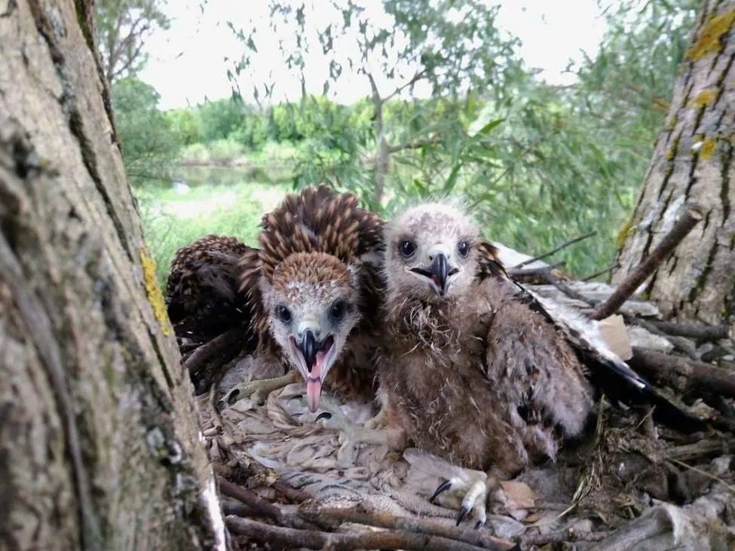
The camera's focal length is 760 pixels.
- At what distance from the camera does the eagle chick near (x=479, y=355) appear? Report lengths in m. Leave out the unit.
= 0.520
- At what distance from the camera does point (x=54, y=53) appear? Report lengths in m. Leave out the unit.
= 0.333
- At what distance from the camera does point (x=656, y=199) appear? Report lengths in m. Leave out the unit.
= 0.715
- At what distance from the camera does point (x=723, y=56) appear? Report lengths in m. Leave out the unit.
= 0.690
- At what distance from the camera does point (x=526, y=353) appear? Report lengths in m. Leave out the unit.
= 0.496
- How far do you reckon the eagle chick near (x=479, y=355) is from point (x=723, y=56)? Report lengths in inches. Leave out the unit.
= 15.5
